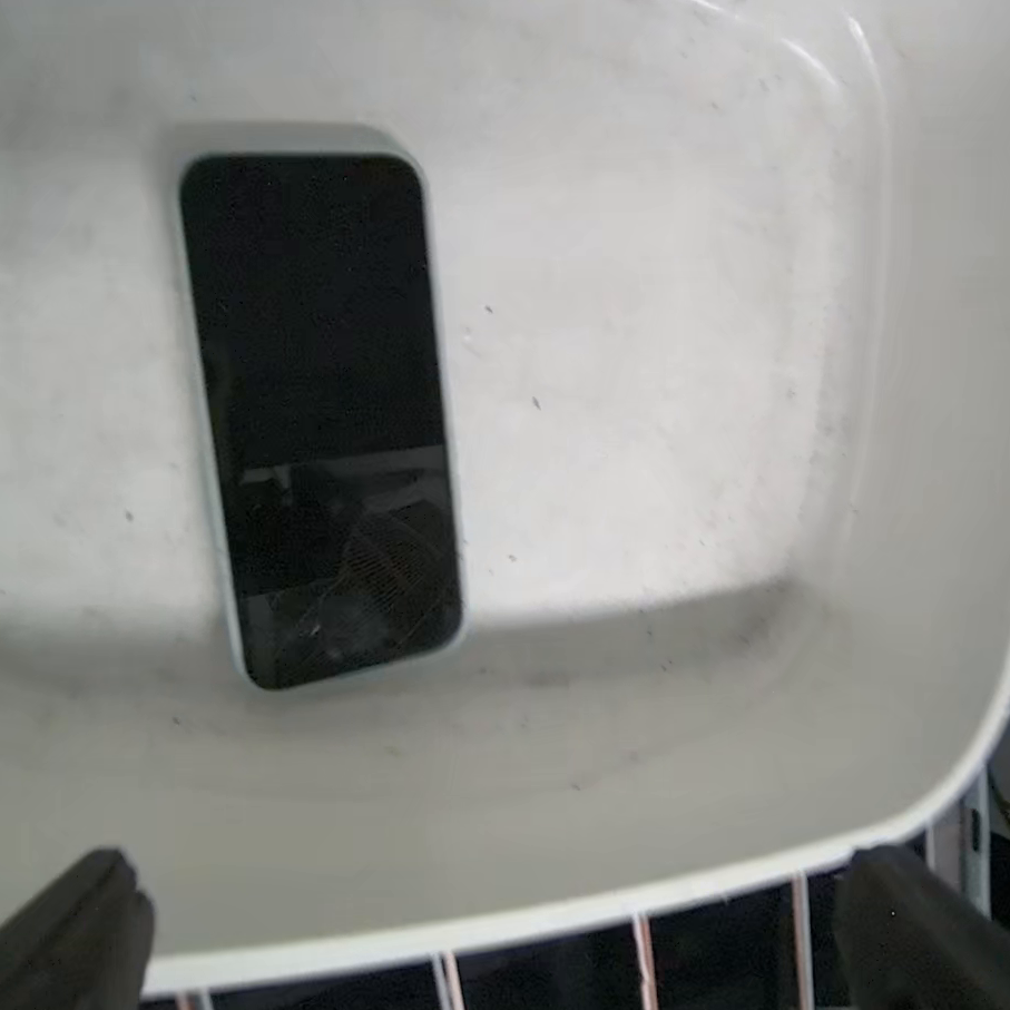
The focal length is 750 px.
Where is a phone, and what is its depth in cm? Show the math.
Location: (307, 238)
Endpoints: (211, 426), (442, 397)
Apparent size = sqrt((442 - 211)^2 + (426 - 397)^2) = 233 px
Real size: about 6.9 cm
Distance from the camera = focal length * real size / apparent size = 750 * 6.9 / 233 = 22.2 cm
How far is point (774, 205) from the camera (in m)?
0.270
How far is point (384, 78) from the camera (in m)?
0.217
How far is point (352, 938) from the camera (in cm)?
17.1
